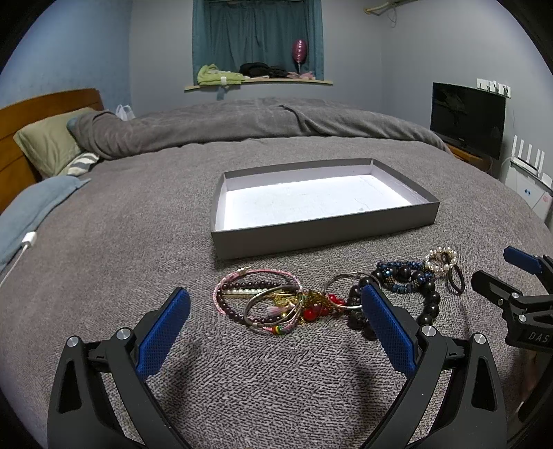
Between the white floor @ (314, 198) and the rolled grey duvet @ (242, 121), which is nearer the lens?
the white floor
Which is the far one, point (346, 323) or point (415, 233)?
point (415, 233)
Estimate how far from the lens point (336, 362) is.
11.4 cm
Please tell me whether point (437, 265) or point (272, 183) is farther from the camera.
point (272, 183)
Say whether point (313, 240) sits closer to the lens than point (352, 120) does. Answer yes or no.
yes
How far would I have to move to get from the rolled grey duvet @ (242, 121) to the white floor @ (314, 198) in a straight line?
57.6 cm
